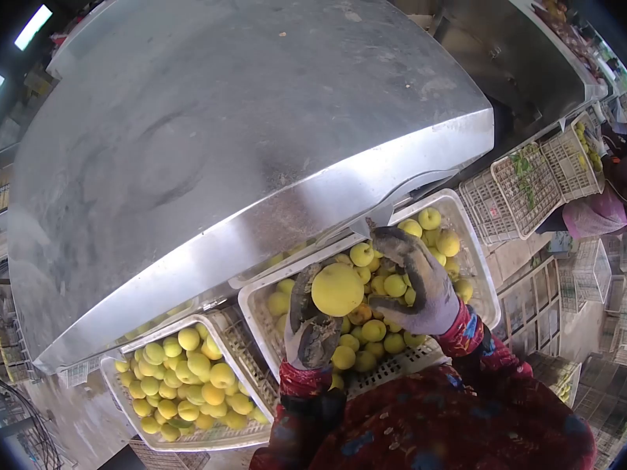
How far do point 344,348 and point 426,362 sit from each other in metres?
0.197

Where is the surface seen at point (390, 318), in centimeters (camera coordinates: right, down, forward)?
(8.9, 9.6, 25.7)

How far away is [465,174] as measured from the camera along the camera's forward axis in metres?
1.124

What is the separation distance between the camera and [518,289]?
120.7cm

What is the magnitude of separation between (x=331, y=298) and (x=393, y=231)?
0.104 meters

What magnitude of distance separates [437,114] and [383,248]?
146mm

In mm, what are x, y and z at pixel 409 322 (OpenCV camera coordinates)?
(109, 99, 246)

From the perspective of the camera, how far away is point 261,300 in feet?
1.820

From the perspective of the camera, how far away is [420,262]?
0.770 feet

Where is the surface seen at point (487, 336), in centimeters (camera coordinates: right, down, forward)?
(25.3, 14.4, 25.9)

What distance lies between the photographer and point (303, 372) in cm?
29.0

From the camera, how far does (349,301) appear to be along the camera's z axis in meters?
0.260

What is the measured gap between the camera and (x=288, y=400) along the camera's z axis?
0.292 metres

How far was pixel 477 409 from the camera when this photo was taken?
192mm

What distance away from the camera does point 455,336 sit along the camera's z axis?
0.247 m

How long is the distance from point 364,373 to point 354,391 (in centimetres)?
7.4
